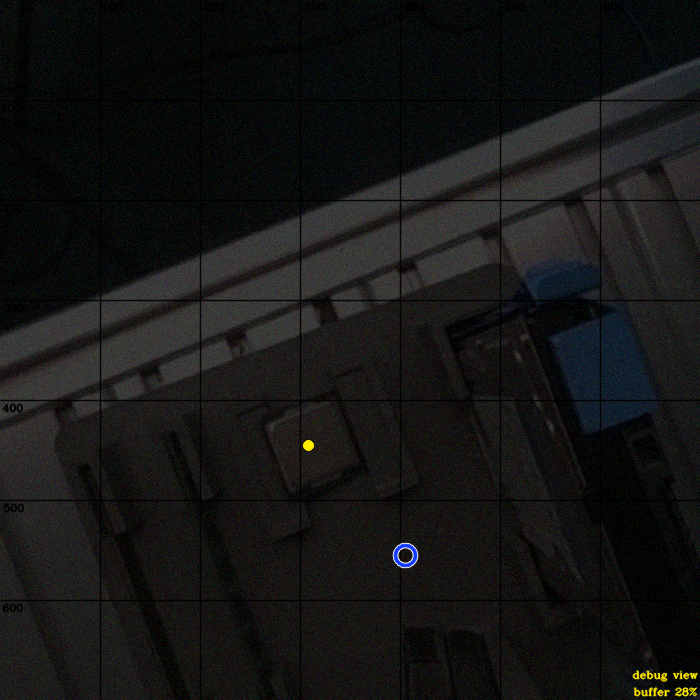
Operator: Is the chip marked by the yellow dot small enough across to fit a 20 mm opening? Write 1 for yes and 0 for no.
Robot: 0
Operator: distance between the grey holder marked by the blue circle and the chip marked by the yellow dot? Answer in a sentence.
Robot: That's roughly 62 mm.
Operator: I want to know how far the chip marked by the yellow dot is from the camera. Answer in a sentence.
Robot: The depth is 342 mm.
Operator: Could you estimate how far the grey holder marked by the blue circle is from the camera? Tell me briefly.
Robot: 350 mm or so.
